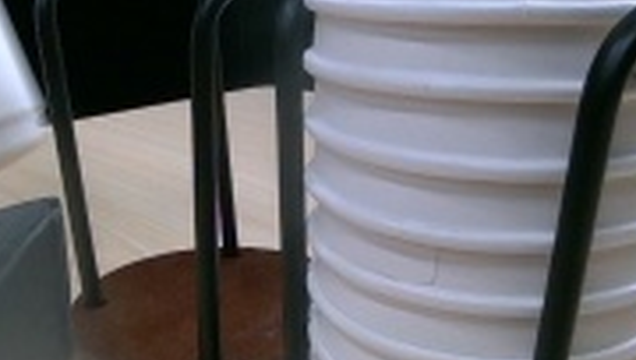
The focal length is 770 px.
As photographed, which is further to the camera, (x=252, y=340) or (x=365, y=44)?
(x=252, y=340)

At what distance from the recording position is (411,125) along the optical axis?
5.72 inches

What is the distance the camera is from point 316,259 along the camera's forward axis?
0.179 metres

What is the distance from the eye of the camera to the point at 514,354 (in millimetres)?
153

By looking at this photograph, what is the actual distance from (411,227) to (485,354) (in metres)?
0.030

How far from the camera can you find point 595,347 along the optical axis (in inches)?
6.13

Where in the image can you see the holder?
[164, 333]

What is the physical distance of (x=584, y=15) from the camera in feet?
0.428

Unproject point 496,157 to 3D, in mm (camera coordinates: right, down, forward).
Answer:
(32, -4, 141)

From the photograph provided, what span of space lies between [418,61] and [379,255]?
1.63 inches

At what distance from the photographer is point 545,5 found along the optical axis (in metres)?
0.130

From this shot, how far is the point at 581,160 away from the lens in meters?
0.132

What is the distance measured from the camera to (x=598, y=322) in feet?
0.506

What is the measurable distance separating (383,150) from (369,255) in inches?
0.95

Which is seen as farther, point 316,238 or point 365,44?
point 316,238

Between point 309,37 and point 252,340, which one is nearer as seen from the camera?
point 309,37

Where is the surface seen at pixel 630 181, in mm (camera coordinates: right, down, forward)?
(59, 0, 146)

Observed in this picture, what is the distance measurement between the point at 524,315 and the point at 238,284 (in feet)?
0.508
